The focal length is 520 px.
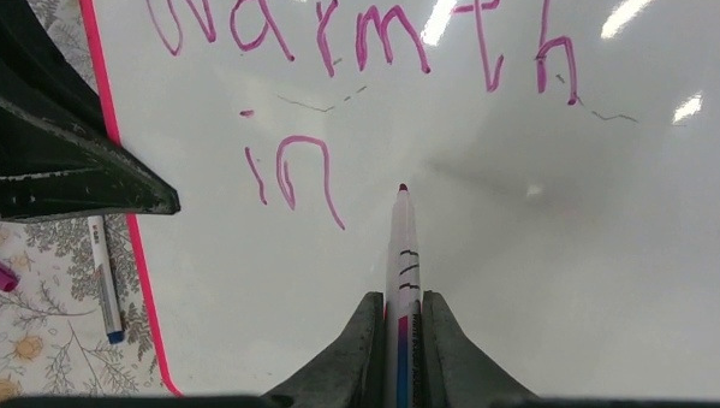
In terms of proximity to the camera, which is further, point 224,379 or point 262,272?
point 224,379

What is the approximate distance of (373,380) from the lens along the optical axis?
0.082m

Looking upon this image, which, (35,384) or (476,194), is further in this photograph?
(35,384)

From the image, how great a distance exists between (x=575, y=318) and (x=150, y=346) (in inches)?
11.86

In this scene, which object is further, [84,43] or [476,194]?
[84,43]

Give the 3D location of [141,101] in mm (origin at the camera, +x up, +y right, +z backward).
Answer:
(45, -96, -243)

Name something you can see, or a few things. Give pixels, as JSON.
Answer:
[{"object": "white marker", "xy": [404, 247]}]

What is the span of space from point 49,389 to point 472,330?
0.323m

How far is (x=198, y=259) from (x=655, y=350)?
227 millimetres

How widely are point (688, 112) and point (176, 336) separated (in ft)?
0.935

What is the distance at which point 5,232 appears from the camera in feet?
1.415

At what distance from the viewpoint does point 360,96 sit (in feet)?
0.686

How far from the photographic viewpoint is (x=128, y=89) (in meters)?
0.243

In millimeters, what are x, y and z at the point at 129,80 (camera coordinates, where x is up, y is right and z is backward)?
(54, -100, -240)

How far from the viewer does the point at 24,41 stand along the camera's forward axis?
249mm

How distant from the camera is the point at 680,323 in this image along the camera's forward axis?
20.7 centimetres

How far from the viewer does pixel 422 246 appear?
0.756 ft

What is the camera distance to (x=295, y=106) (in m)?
0.220
